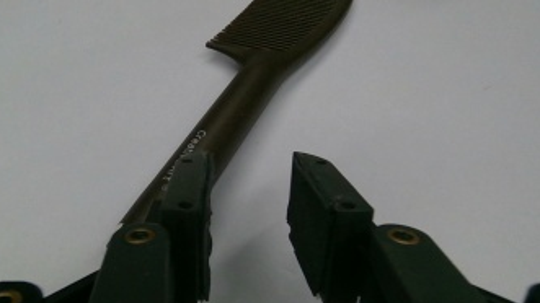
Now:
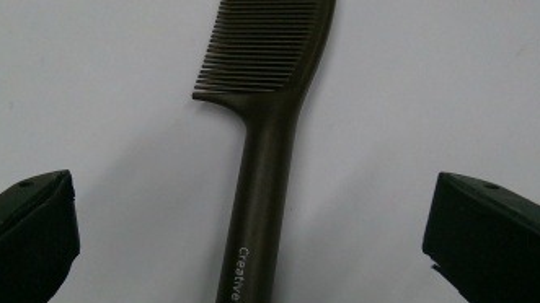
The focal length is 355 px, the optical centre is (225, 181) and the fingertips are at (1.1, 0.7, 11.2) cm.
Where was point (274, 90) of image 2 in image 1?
[274, 50]
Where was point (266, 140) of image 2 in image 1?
[254, 74]
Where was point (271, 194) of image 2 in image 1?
[243, 107]
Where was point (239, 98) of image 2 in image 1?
[242, 50]
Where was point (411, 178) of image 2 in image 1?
[363, 150]
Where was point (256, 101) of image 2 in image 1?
[256, 53]
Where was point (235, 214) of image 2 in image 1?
[206, 113]
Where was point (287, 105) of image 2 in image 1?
[280, 61]
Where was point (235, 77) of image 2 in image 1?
[246, 37]
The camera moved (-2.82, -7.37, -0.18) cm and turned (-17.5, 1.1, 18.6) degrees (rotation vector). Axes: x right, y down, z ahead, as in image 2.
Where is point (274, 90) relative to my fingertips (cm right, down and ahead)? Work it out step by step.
Same point in image 1: (274, 50)
Lens distortion: small
Without the rotation = (274, 50) rotated by (17.5, -1.1, -18.6) degrees = (203, -102)
Shift in y = -102 - 90 = -192 px
Pixels from centre = -102 - 181 = -283 px
Depth = (focal length * move down - pixels from centre * move ahead) / shift = (355 * (-7.37) - (-283) * (-0.18)) / (-192) = (-2616.35 - 50.94) / (-192) = -2667.29 / (-192) = 13.9 cm
Right of the camera = (x - centre x) * depth / focal length = (274 - 225) * 13.9 / 355 = 1.9 cm
Down from the camera = (y - centre y) * depth / focal length = (90 - 181) * 13.9 / 355 = -3.6 cm
From the fingertips = (right, down, depth) - fingertips = (1.9, -3.6, 13.9) - (1.1, 0.7, 11.2) = (0.8, -4.3, 2.7) cm
Between the fingers? no
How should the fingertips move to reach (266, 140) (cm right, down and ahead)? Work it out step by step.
Same point in image 1: (254, 74)
Lens distortion: small
Without the rotation = (254, 74) rotated by (17.5, -1.1, -18.6) degrees = (191, -62)
Shift in y = -62 - 140 = -202 px
Pixels from centre = -62 - 181 = -243 px
Depth = (focal length * move down - pixels from centre * move ahead) / shift = (355 * (-7.37) - (-243) * (-0.18)) / (-202) = (-2616.35 - 43.74) / (-202) = -2660.09 / (-202) = 13.2 cm
Right of the camera = (x - centre x) * depth / focal length = (266 - 225) * 13.2 / 355 = 1.5 cm
Down from the camera = (y - centre y) * depth / focal length = (140 - 181) * 13.2 / 355 = -1.5 cm
From the fingertips = (right, down, depth) - fingertips = (1.5, -1.5, 13.2) - (1.1, 0.7, 11.2) = (0.4, -2.2, 2.0) cm
Between the fingers? no
